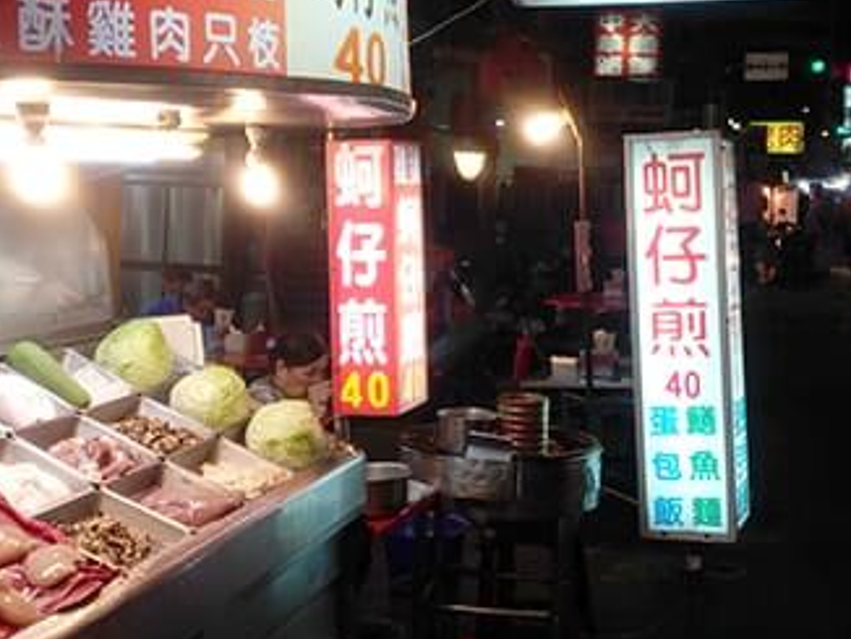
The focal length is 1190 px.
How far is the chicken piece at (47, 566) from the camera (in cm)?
448.0
